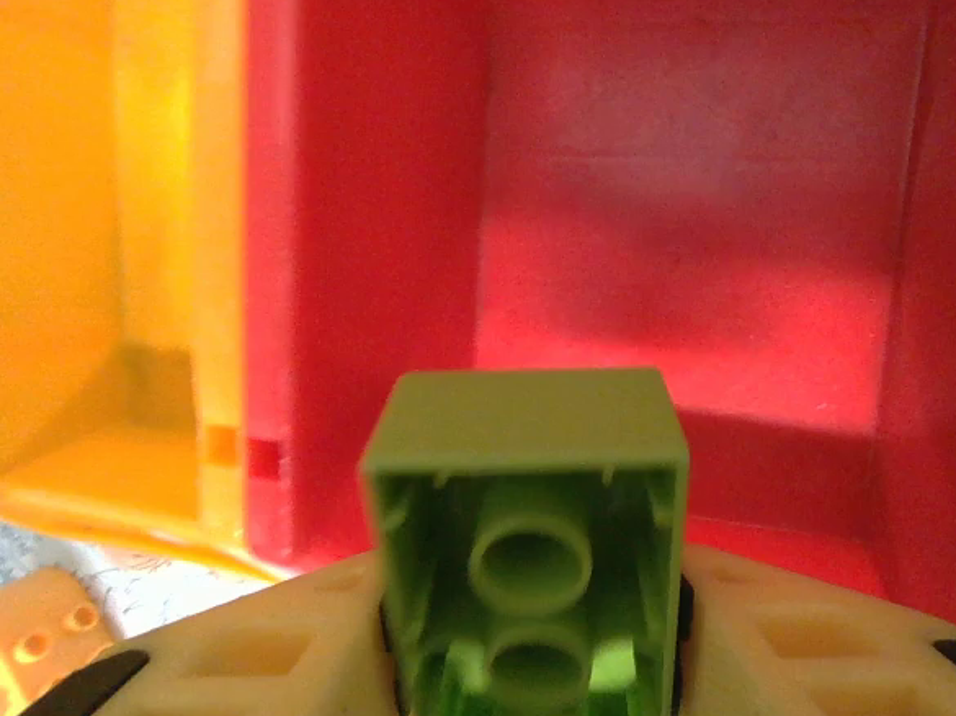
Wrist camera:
Suppose the image were accidentally flipped left-to-right. On which side of centre would the orange lego at (53, 626) then be, right or left?
right

To line up the gripper with the orange lego at (53, 626), which way, right or left, should the gripper be moved in the camera's view?
left

If someone viewed this photo upside down, would the orange lego at (53, 626) look lower than the green brick at (528, 491) to them?
no

